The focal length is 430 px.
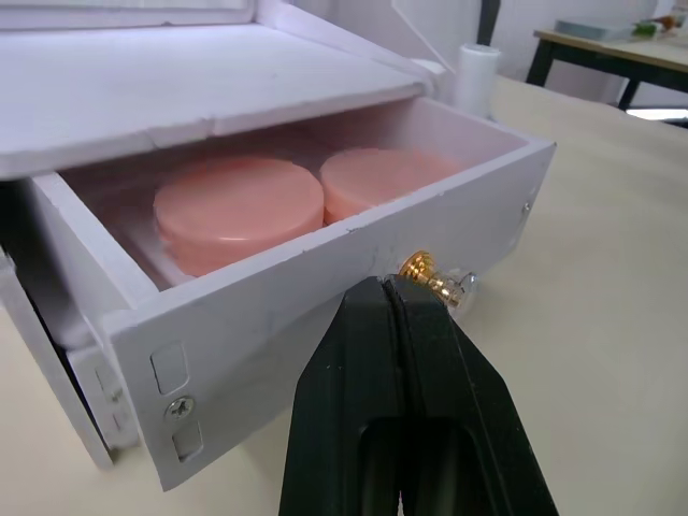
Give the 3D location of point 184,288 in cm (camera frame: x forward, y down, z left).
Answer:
(6.9, 0.6, 2.5)

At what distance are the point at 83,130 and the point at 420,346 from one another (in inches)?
3.67

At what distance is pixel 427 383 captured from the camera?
61mm

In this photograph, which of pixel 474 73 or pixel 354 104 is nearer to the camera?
pixel 354 104

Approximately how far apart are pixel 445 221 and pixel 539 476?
68 millimetres

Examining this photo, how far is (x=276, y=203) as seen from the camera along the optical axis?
120 millimetres

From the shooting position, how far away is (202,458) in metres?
0.09

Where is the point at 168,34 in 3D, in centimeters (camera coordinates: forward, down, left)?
(20.0, -10.3, 8.2)

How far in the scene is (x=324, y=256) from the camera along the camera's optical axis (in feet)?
0.27

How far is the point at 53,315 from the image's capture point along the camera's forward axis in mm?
113

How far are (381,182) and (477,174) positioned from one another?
0.117 feet

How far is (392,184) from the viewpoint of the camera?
0.14 m

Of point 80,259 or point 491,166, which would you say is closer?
point 80,259

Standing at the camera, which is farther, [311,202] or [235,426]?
[311,202]

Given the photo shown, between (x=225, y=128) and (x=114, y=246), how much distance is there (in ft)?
0.17

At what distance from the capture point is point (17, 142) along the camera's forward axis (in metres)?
0.09

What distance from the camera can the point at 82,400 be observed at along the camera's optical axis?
0.13m
